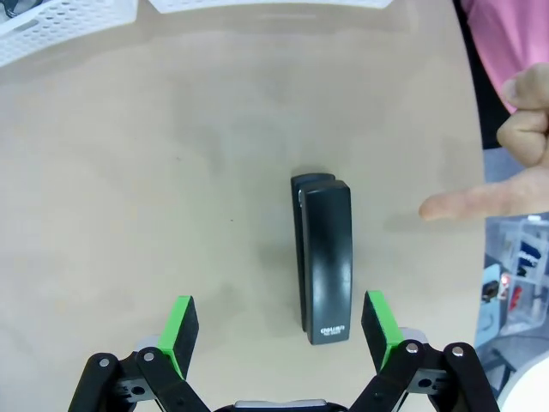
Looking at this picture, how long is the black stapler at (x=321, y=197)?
Estimated 11.8 centimetres.
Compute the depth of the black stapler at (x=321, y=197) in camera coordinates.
The camera is 17.3 centimetres from the black stapler at (x=321, y=197).
